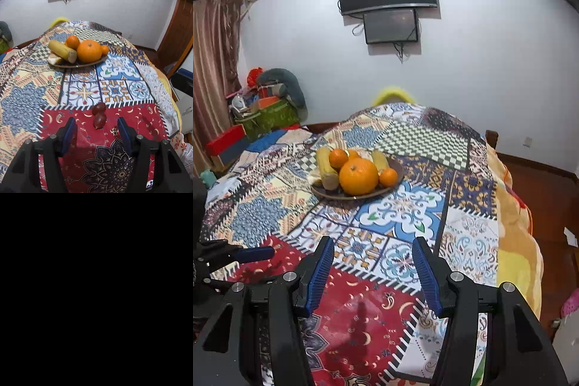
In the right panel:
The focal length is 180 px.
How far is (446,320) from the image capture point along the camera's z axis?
0.17 metres

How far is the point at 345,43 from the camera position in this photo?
3.662ft

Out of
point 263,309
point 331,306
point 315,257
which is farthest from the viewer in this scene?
point 331,306

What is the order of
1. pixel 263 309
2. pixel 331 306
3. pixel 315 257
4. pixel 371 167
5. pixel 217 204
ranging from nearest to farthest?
pixel 263 309 → pixel 315 257 → pixel 331 306 → pixel 371 167 → pixel 217 204

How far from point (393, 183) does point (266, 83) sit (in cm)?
181.9

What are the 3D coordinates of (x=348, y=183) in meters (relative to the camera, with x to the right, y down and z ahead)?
(-0.059, -0.016, 0.292)

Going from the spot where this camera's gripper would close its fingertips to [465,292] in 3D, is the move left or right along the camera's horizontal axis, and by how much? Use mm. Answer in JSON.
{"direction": "right", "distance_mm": 44}

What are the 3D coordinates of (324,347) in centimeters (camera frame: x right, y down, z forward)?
(-5.9, 15.8, 13.1)

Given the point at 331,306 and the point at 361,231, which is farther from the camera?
the point at 361,231

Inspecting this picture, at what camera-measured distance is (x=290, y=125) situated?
5.118 feet

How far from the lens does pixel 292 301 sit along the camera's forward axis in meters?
0.06

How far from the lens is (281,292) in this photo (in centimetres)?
6.0

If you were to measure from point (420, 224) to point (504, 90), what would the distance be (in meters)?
1.49

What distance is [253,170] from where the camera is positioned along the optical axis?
0.43 m

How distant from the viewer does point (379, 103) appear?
56.02 inches

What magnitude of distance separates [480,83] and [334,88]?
4.075ft

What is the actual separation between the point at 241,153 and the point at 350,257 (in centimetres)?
119.1

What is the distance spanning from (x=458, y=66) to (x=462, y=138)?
0.99 metres

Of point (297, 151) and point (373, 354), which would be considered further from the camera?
point (297, 151)

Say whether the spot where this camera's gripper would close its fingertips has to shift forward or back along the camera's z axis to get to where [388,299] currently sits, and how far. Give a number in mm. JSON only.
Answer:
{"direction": "forward", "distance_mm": 54}

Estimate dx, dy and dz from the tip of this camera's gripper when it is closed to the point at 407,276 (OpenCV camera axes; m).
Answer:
(0.036, 0.062, 0.078)

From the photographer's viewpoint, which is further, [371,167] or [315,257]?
[371,167]

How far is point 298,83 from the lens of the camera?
55.62 inches

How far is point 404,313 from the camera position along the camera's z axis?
0.553 feet

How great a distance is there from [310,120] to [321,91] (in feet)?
1.16

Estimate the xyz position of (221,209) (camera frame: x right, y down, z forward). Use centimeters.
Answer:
(-41.0, 4.0, 32.0)

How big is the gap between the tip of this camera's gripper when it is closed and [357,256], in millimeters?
117
